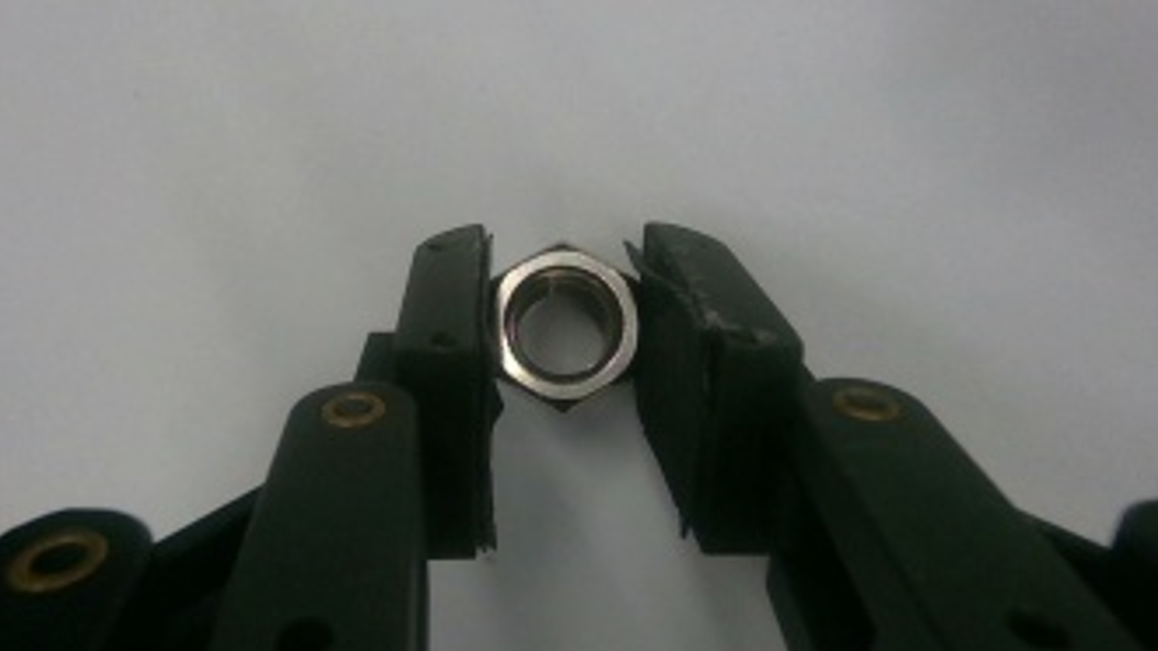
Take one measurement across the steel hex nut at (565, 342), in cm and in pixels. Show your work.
Actual size ≈ 2.1 cm
Edges: (565, 246), (565, 407)
Size in pixels = 407 - 246 = 161 px
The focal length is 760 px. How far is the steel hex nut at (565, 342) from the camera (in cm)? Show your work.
Distance = focal length * actual size / size in pixels = 760 * 2.1 / 161 = 9.9 cm
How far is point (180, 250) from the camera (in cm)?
13.7
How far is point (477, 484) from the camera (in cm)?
7.7
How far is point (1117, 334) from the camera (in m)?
0.089
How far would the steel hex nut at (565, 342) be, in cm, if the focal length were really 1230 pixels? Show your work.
Distance = focal length * actual size / size in pixels = 1230 * 2.1 / 161 = 16.0 cm
